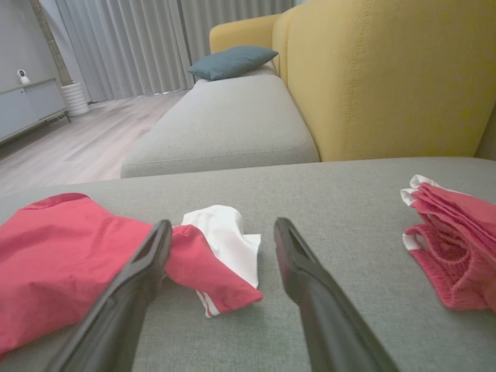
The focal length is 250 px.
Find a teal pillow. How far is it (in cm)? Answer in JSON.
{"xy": [225, 65], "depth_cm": 157.4}
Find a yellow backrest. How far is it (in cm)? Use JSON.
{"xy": [392, 65], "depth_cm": 45.2}
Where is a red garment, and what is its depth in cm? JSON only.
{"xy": [31, 275], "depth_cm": 24.5}
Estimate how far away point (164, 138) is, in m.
0.758
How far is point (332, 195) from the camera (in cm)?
36.2
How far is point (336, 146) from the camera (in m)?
0.595
